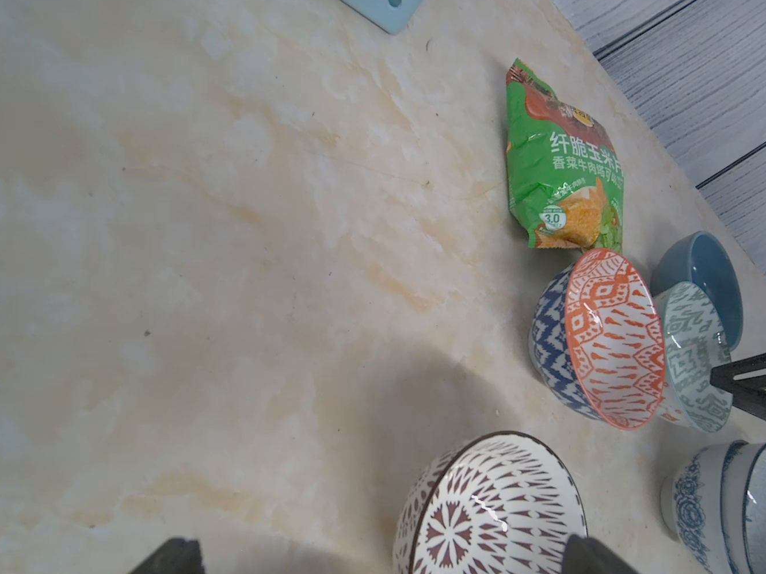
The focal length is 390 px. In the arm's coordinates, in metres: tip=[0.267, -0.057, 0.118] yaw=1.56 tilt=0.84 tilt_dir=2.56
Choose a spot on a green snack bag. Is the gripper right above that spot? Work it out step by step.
Green snack bag: at (565, 176)
Going straight down, the gripper lands at: (251, 478)
Error right in the picture ≈ 0.206 m
Error up in the picture ≈ 0.188 m
Picture right, in the arm's axes = (cos(yaw), sin(yaw)) = (cos(1.56), sin(1.56)) = (0.011, 1.000)
Picture up, in the arm's axes = (-sin(yaw), cos(yaw)) = (-1.000, 0.011)
Move = error right × picture right + error up × picture up = 0.206 × (0.011, 1.000) + 0.188 × (-1.000, 0.011) = (-0.186, 0.208) m
New position = tip + move = (0.267, -0.057) + (-0.186, 0.208) = (0.081, 0.151) m
Length of the move = √((-0.186)² + 0.208²) = 0.279 m
Lined up (within 0.02 m)? 0.279 ≥ 0.02, so no
